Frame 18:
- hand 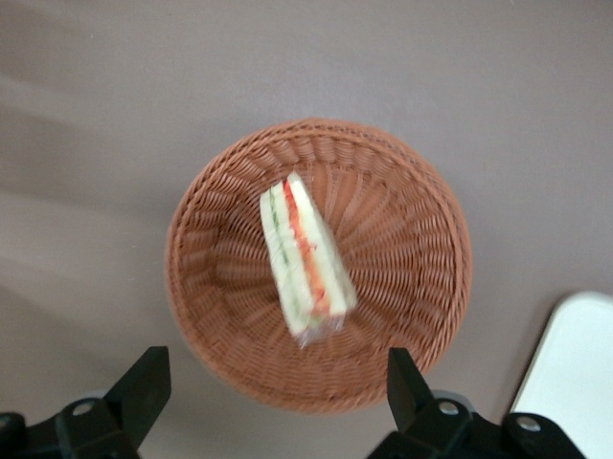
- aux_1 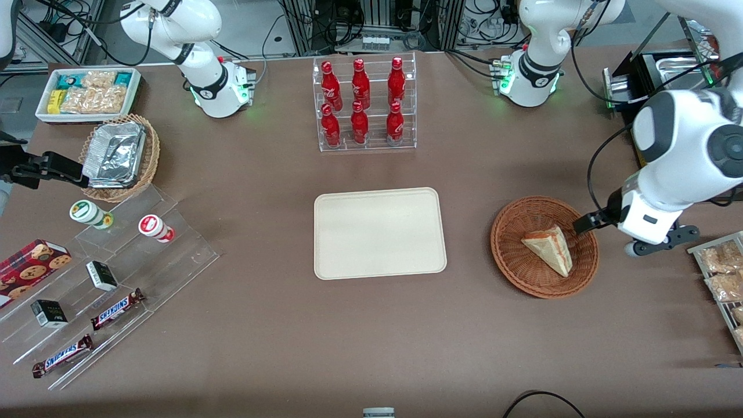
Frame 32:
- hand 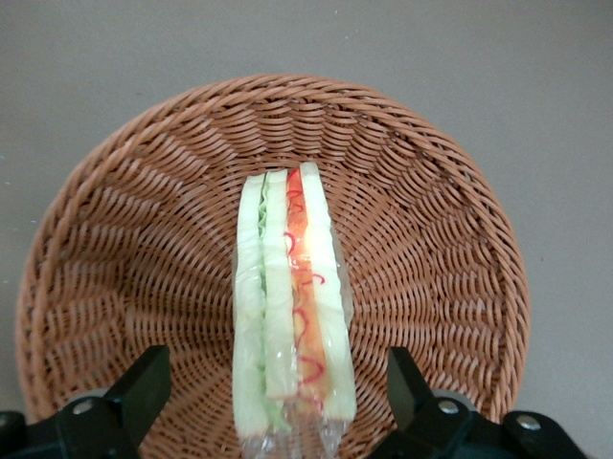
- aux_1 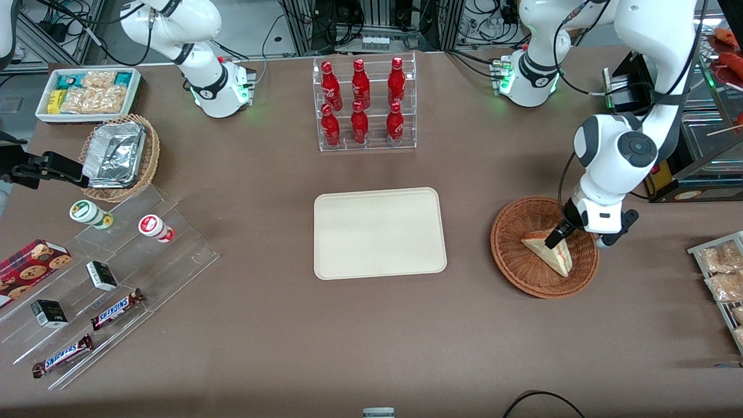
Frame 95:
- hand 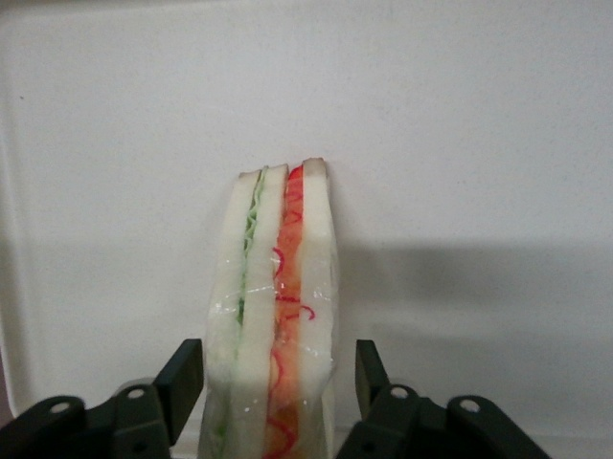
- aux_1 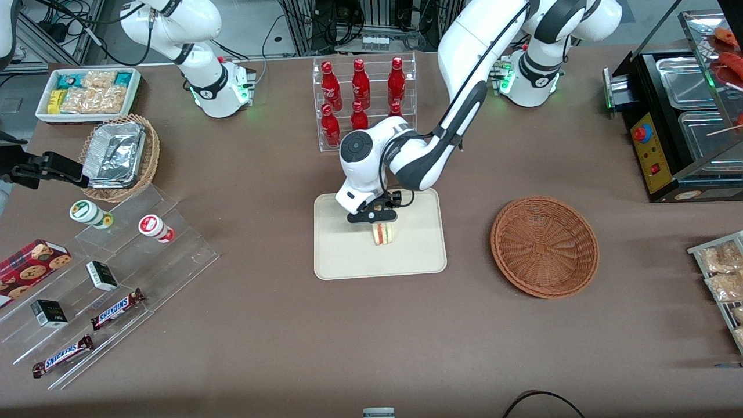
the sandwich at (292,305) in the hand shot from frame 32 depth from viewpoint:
16.5 cm
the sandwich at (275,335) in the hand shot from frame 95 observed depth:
13.9 cm
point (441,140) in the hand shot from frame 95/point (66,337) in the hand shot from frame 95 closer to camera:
point (441,140) in the hand shot from frame 95
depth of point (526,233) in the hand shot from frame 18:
40.0 cm
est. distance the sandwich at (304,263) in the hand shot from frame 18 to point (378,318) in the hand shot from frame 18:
14.5 cm
